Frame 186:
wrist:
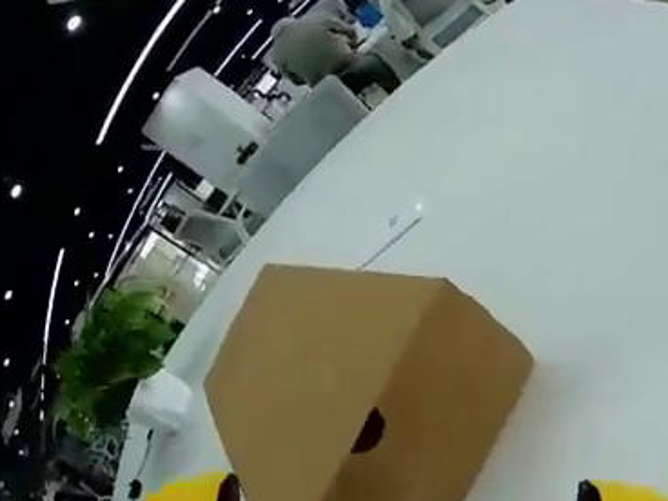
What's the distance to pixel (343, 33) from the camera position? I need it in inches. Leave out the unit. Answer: 98.2
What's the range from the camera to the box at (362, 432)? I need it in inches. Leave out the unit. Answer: 5.8
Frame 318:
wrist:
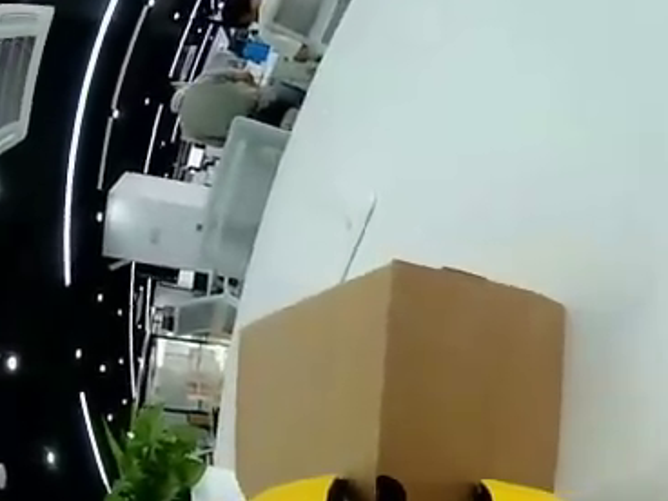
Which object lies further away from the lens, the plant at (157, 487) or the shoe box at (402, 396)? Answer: plant
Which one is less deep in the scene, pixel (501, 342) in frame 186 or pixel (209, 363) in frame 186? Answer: pixel (501, 342) in frame 186
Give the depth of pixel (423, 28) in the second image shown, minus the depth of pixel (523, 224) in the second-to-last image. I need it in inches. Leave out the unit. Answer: 3.1
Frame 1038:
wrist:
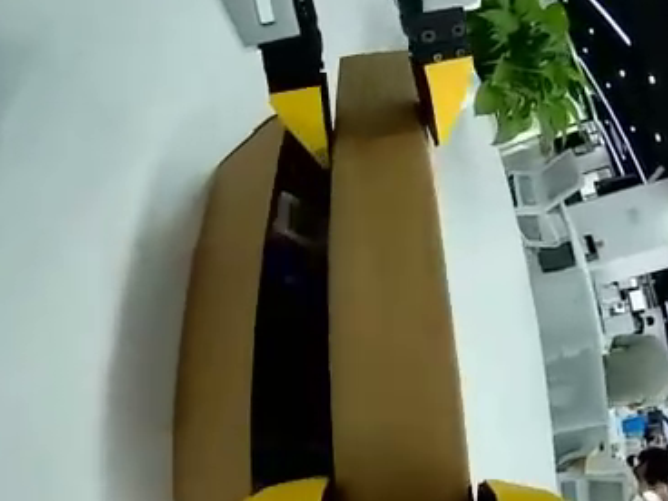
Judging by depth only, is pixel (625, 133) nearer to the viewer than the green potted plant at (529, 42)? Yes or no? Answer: No.
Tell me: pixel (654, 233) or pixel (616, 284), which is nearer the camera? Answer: pixel (654, 233)
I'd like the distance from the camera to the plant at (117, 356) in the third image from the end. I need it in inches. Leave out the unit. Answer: 26.8
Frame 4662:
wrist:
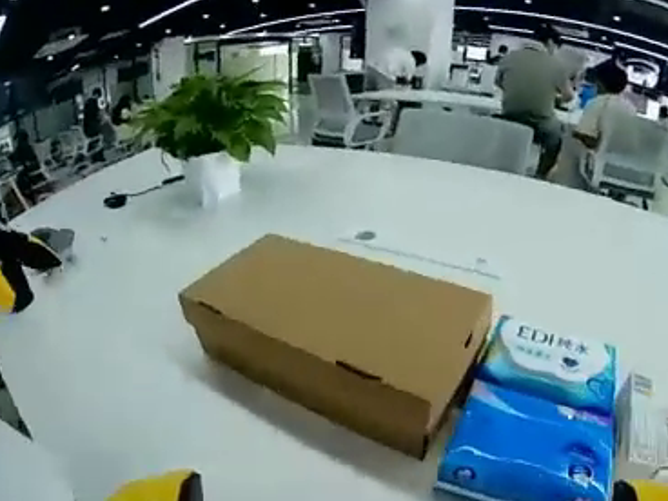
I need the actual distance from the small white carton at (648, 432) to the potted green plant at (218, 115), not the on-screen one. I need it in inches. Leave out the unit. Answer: 36.9
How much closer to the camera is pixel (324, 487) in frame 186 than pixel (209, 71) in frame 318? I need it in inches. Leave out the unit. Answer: 91.0
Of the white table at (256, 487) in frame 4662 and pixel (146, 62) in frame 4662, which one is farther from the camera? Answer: pixel (146, 62) in frame 4662
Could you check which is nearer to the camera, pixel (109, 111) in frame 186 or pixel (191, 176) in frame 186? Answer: pixel (109, 111) in frame 186
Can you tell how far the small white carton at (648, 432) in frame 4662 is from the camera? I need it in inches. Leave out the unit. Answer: 8.2
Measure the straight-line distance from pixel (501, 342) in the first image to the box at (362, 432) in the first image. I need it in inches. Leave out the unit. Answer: 3.4
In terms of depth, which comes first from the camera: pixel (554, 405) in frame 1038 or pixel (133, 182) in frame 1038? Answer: pixel (133, 182) in frame 1038
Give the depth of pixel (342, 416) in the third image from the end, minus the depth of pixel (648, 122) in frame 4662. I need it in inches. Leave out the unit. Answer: -59.9
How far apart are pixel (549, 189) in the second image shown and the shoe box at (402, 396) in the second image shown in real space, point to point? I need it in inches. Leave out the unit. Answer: 5.4
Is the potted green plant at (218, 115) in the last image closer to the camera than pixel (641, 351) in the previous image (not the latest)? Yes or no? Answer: Yes.
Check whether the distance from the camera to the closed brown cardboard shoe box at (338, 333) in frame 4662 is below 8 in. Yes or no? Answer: No.
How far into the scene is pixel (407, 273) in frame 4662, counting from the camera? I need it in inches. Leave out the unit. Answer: 15.8
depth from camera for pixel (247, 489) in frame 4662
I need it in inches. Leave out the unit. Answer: 11.2
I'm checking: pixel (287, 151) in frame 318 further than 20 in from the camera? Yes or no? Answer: Yes.
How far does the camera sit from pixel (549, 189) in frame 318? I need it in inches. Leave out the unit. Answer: 6.8
